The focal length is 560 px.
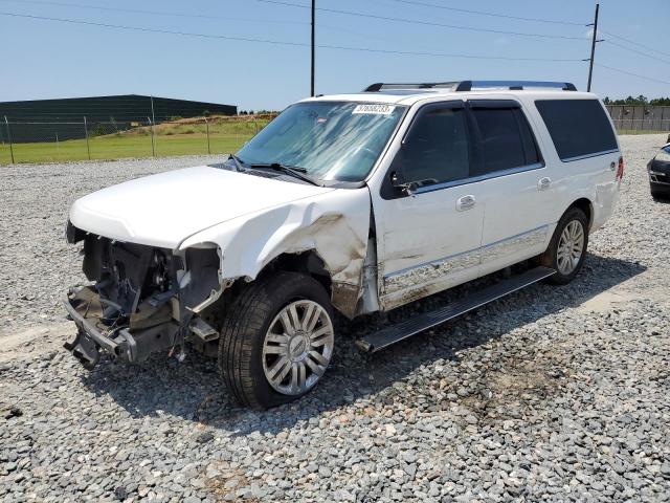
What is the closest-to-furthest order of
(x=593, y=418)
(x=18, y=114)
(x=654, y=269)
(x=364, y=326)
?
(x=593, y=418) → (x=364, y=326) → (x=654, y=269) → (x=18, y=114)

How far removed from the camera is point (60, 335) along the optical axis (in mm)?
4762

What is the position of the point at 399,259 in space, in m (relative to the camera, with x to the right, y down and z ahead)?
(0.48, 0.06, 4.19)

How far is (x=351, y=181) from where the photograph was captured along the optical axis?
3957 millimetres

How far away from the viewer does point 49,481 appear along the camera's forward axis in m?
3.01

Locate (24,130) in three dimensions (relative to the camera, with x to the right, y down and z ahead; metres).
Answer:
(-23.86, -9.29, 42.88)

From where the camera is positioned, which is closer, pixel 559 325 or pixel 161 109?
pixel 559 325

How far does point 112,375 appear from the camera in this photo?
4102 mm

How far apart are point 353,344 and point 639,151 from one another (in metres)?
25.6

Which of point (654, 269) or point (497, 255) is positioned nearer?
point (497, 255)

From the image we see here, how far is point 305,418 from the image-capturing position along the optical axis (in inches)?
141

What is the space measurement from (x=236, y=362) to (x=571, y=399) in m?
2.31

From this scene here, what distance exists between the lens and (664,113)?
52125 mm

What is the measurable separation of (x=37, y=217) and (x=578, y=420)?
9244mm

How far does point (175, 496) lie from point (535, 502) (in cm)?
186

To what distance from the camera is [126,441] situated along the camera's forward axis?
11.0 ft

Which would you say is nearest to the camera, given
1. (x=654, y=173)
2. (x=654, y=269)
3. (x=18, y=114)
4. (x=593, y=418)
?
(x=593, y=418)

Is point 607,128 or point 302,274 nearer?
point 302,274

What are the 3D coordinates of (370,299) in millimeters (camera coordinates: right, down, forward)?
(261, 354, 4145)

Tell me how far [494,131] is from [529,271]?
1.68m

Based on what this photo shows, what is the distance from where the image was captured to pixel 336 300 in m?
3.96

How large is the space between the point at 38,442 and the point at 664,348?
4.74m

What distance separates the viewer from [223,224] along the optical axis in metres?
3.23
